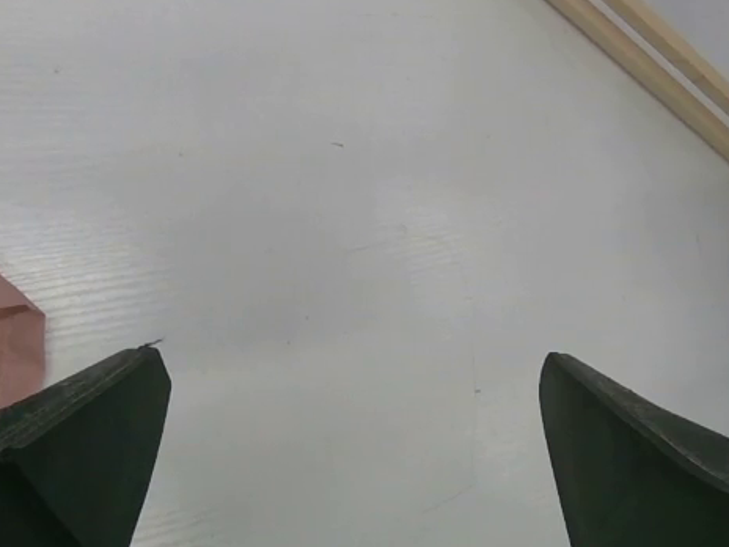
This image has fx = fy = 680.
how about the spot at (611,316), is it farther than 0.4 m from the camera
a: No
b: Yes
b

I'm trying to figure out if the spot at (363,382) or the spot at (102,299) is closer to the camera. Which?
a: the spot at (102,299)
b: the spot at (363,382)
a

What's the camera depth reading for the spot at (126,101)?
a: 0.34 m
b: 0.18 m
c: 0.05 m
d: 0.10 m
a

Is the spot at (514,170) in excess of 0.3 m from the lens?
a: No
b: Yes
b

What's the z-distance of the spot at (666,308) from the camera?
a: 1.00 m
b: 0.25 m
c: 0.50 m
d: 2.02 m
c

How far from the camera would you say the spot at (651,145) is?
a: 3.44 m
b: 1.83 m
c: 0.97 m
d: 0.51 m
d

